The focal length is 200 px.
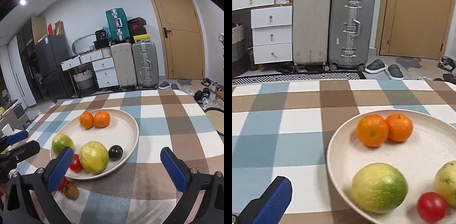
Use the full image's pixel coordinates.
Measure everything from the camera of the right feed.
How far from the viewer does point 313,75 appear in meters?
1.869

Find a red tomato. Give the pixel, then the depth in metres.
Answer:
(432,207), 0.187 metres

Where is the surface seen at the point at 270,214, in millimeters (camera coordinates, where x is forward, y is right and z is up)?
(83, -38, -50)

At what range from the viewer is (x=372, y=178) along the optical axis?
0.194 meters

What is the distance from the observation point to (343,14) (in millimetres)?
1627

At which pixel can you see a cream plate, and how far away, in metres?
[443,145], 0.311 metres

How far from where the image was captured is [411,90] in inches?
19.73

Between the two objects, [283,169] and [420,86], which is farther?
[420,86]

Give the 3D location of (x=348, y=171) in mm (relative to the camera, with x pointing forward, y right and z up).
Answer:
(265, 5, -82)

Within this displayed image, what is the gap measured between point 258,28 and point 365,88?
1664 millimetres

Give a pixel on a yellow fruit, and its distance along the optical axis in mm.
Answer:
[453,177], 195 mm

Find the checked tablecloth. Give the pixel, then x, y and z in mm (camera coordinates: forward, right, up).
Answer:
[251,138], at (322, -166, -45)

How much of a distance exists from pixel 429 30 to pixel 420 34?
155 mm

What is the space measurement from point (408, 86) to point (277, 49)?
164.0 centimetres

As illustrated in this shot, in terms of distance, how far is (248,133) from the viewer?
1.096 feet

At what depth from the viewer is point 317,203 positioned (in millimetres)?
227

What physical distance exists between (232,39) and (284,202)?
2.032 m

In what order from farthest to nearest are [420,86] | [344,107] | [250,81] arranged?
1. [250,81]
2. [420,86]
3. [344,107]

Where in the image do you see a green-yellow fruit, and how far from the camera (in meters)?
(380,187), 0.187 meters

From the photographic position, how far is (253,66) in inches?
76.43

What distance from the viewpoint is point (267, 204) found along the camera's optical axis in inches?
3.22

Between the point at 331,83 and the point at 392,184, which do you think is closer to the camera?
the point at 392,184
